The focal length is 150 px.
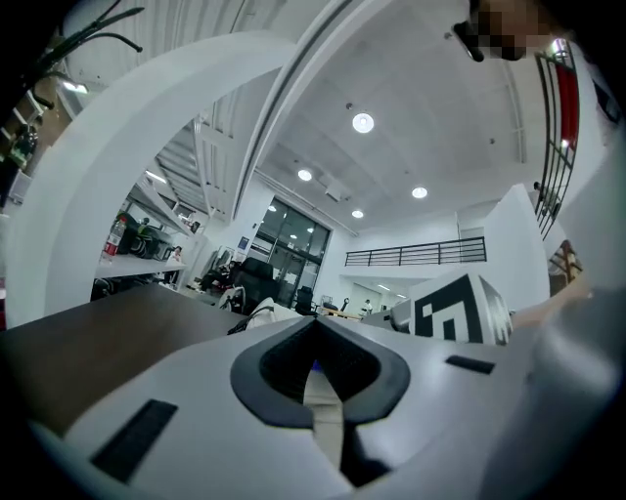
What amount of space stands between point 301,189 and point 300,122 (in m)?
2.901

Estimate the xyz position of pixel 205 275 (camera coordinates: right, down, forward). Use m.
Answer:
(-3.062, 0.887, 3.636)

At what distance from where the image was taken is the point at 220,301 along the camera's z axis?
99.9 cm

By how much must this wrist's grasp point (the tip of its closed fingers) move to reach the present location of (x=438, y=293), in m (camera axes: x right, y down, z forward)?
(0.085, -0.017, -0.023)

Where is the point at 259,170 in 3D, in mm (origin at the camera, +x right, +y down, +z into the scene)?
(-2157, -3026, 5410)

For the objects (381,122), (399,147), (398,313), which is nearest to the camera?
(398,313)

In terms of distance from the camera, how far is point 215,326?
416mm

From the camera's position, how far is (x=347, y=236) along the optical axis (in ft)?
26.113

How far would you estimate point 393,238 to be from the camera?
19.882 ft

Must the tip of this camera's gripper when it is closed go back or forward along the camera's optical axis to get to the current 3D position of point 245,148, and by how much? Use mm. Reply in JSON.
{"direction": "forward", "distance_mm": 1515}

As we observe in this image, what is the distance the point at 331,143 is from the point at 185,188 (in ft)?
16.080

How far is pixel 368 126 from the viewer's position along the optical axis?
9.497 feet

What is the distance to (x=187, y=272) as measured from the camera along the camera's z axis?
3.855m

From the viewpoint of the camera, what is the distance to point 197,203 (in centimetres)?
167.7

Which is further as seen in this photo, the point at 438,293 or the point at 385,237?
the point at 385,237

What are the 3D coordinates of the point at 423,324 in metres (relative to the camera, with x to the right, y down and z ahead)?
(0.082, 0.060, 0.088)

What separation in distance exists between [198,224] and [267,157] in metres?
5.424

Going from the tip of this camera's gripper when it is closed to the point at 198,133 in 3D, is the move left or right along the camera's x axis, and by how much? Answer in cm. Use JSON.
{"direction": "left", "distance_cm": 66.9}

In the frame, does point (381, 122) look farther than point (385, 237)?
No

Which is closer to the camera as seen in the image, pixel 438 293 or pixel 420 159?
pixel 438 293

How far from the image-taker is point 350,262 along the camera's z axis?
7274 millimetres

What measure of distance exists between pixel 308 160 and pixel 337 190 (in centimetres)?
173.4

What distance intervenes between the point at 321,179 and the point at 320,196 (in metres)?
1.115

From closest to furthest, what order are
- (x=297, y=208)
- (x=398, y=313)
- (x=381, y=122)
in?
1. (x=398, y=313)
2. (x=381, y=122)
3. (x=297, y=208)

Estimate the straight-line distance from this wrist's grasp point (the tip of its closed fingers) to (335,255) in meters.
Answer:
7.343

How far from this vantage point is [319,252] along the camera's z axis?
7298 millimetres

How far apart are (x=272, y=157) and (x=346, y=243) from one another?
5585mm
